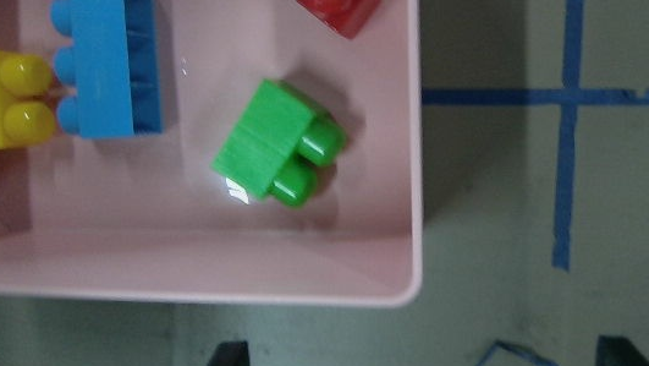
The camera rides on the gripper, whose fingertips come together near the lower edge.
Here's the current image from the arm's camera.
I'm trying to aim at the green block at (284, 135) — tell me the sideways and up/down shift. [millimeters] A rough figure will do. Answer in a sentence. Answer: Aligning the claw with the green block at (284, 135) in the end effector's frame takes 67 mm to the left and 45 mm up.
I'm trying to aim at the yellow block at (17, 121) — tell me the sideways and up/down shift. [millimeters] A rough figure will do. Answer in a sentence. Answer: Aligning the claw with the yellow block at (17, 121) in the end effector's frame takes 243 mm to the left and 51 mm up.
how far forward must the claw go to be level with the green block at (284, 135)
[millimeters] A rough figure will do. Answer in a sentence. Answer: The gripper's remaining advance to be level with the green block at (284, 135) is 175 mm.
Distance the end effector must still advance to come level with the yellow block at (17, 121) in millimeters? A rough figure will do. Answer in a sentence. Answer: Moving straight along its axis, the tool tip reaches the level of the yellow block at (17, 121) after 209 mm.
